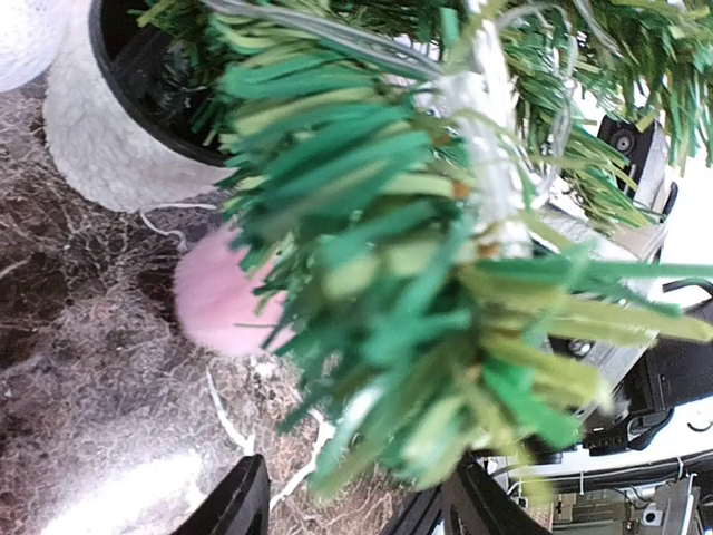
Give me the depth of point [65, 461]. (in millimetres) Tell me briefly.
Roughly 101mm from the viewpoint.
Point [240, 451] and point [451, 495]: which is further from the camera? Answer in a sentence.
That's point [240, 451].
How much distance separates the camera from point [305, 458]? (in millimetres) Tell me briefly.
Somewhere near 211mm.
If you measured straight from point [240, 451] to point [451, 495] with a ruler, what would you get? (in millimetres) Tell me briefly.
roughly 133mm
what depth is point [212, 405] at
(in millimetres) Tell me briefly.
167mm.
